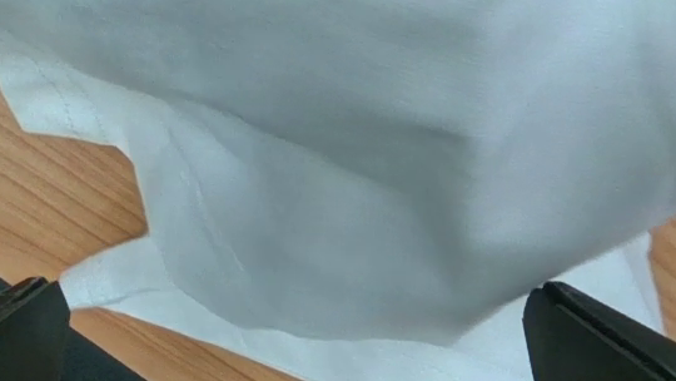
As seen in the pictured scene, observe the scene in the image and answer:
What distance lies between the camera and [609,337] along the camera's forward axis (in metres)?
0.117

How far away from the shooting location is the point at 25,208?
0.195m

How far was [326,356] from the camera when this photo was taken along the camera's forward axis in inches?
8.31

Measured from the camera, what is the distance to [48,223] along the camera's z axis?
19.6 centimetres

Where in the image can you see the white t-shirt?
[406, 48]

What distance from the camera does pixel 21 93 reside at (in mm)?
188

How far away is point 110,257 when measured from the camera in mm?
199

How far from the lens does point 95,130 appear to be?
193mm
